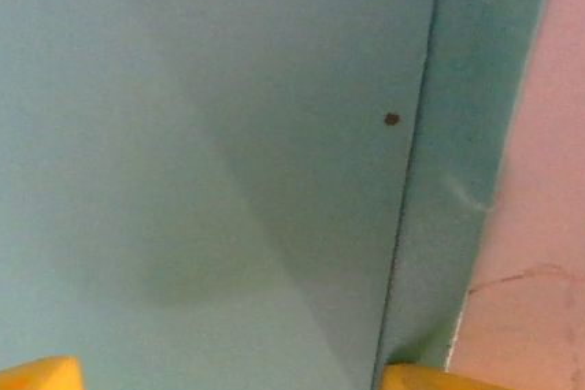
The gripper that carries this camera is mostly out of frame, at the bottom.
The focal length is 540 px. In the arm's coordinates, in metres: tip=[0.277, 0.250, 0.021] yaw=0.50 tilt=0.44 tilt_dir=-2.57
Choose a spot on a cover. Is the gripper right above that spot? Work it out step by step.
Cover: at (230, 370)
Going straight down, the gripper lands at: (250, 358)
Gap right in the picture: about -0.004 m
Gap up in the picture: about -0.006 m
Picture right, in the arm's axes = (cos(yaw), sin(yaw)) = (cos(0.50), sin(0.50)) = (0.878, 0.479)
Picture up, in the arm's axes = (-sin(yaw), cos(yaw)) = (-0.479, 0.878)
Move = gap right * picture right + gap up * picture up = -0.004 * (0.878, 0.479) + (-0.006) * (-0.479, 0.878) = (-0.001, -0.007) m
Target = tip + move = (0.277, 0.250) + (-0.001, -0.007) = (0.276, 0.243) m
Length of the move = sqrt((-0.001)^2 + (-0.007)^2) = 0.007 m
Lined up (within 0.02 m)? 0.007 < 0.02, so yes
